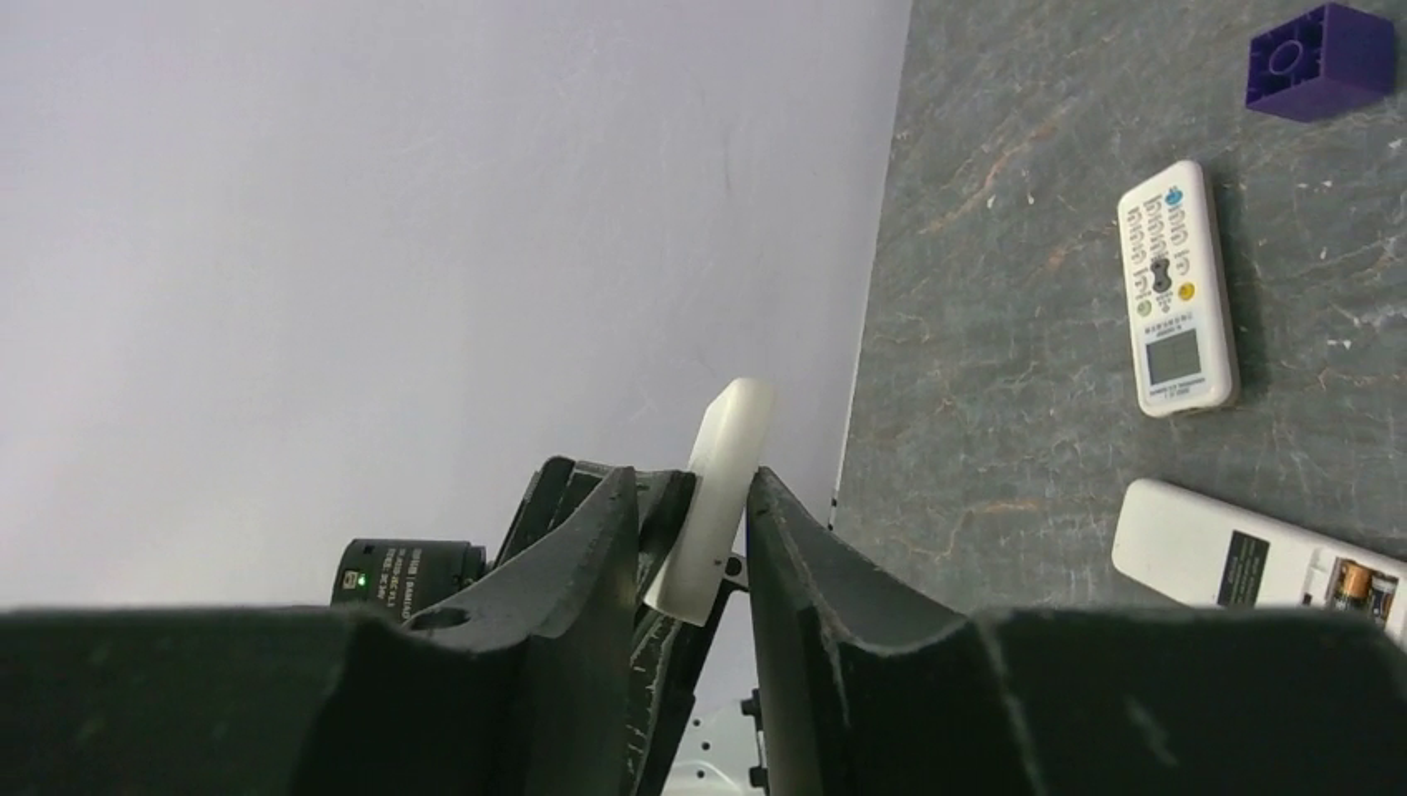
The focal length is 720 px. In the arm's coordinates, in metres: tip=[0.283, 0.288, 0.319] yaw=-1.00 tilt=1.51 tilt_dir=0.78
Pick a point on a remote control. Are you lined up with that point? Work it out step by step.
Remote control: at (1235, 553)
Spot straight below the gripper: (692, 480)
Gap right in the picture ≈ -0.106 m, ignoring height (the point only appears right of the landing spot because of the viewpoint)
Gap up in the picture ≈ 0.033 m, ignoring height (the point only appears below the landing spot because of the viewpoint)
Picture right, in the arm's axes = (cos(yaw), sin(yaw)) = (cos(-1.00), sin(-1.00)) = (0.540, -0.841)
Picture up, in the arm's axes = (-sin(yaw), cos(yaw)) = (0.841, 0.540)
Move = gap right * picture right + gap up * picture up = -0.106 * (0.540, -0.841) + 0.033 * (0.841, 0.540) = (-0.029, 0.107) m
Goal = tip + move = (0.283, 0.288) + (-0.029, 0.107) = (0.254, 0.395) m
Distance to move = sqrt((-0.029)^2 + 0.107^2) = 0.111 m
Lined up (within 0.02 m)? 0.111 >= 0.02, so no
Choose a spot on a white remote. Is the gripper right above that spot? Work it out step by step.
White remote: at (1175, 287)
Spot straight below the gripper: (692, 480)
Gap right in the picture ≈ -0.084 m, ignoring height (the point only appears right of the landing spot because of the viewpoint)
Gap up in the picture ≈ 0.165 m
Picture right, in the arm's axes = (cos(yaw), sin(yaw)) = (cos(-1.00), sin(-1.00)) = (0.540, -0.841)
Picture up, in the arm's axes = (-sin(yaw), cos(yaw)) = (0.841, 0.540)
Move = gap right * picture right + gap up * picture up = -0.084 * (0.540, -0.841) + 0.165 * (0.841, 0.540) = (0.093, 0.160) m
Goal = tip + move = (0.283, 0.288) + (0.093, 0.160) = (0.376, 0.448) m
Distance to move = sqrt(0.093^2 + 0.160^2) = 0.185 m
Lined up (within 0.02 m)? 0.185 >= 0.02, so no
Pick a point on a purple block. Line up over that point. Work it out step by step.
Purple block: at (1319, 57)
Spot straight below the gripper: (692, 480)
Gap right in the picture ≈ 0.016 m
Gap up in the picture ≈ 0.207 m
Picture right, in the arm's axes = (cos(yaw), sin(yaw)) = (cos(-1.00), sin(-1.00)) = (0.540, -0.841)
Picture up, in the arm's axes = (-sin(yaw), cos(yaw)) = (0.841, 0.540)
Move = gap right * picture right + gap up * picture up = 0.016 * (0.540, -0.841) + 0.207 * (0.841, 0.540) = (0.183, 0.098) m
Goal = tip + move = (0.283, 0.288) + (0.183, 0.098) = (0.466, 0.386) m
Distance to move = sqrt(0.183^2 + 0.098^2) = 0.208 m
Lined up before the move (within 0.02 m)? 0.208 >= 0.02, so no
